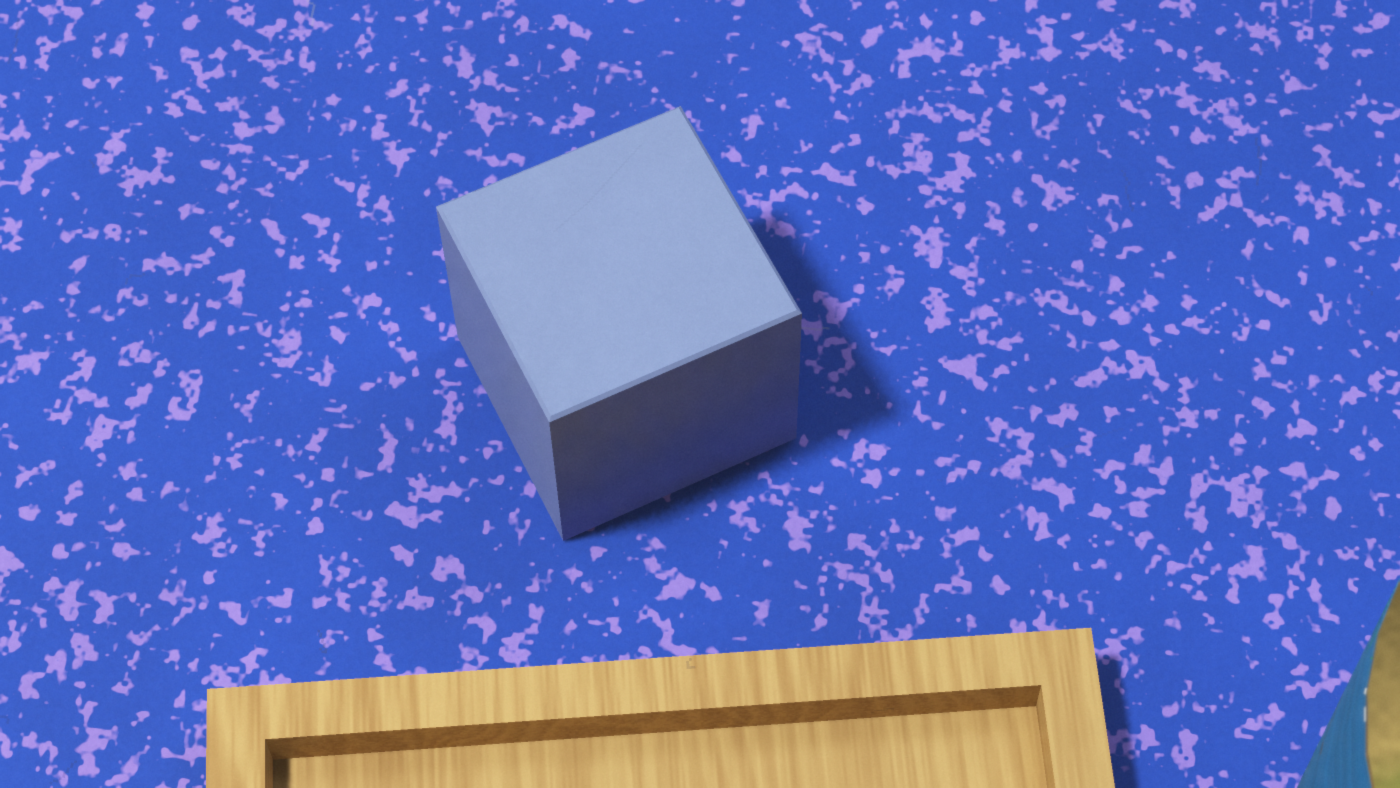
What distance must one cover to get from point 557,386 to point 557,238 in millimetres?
22

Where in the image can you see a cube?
(623, 320)

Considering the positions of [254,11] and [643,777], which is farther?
[254,11]

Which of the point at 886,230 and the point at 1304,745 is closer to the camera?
the point at 1304,745

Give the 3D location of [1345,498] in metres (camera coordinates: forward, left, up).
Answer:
(0.389, -0.087, -0.014)

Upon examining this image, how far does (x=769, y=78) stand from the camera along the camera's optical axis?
0.42 metres

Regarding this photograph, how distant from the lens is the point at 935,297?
40.4cm

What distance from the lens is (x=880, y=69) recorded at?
423mm

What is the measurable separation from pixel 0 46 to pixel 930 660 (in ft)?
0.55

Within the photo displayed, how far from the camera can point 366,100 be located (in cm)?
42.1

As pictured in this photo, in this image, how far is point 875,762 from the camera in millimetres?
368

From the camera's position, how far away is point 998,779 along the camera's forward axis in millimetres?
367

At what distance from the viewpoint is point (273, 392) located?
0.40 m

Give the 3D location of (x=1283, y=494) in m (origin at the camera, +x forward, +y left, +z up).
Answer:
(0.389, -0.079, -0.014)

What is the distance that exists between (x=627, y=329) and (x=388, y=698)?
56 mm

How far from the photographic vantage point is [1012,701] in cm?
37.0

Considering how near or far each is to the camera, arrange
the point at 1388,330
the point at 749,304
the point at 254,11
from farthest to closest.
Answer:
the point at 254,11
the point at 1388,330
the point at 749,304
